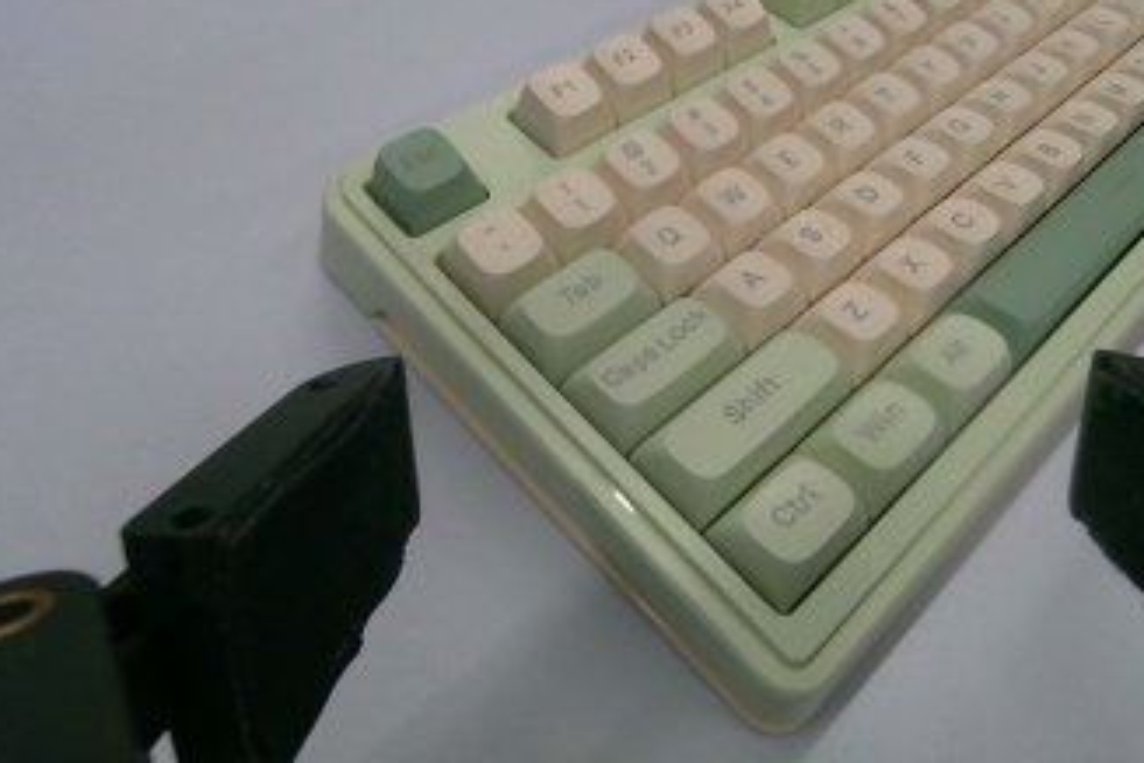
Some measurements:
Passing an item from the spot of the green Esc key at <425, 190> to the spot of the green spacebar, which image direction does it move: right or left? right
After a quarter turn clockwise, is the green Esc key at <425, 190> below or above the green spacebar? above
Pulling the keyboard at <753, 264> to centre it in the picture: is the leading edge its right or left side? left
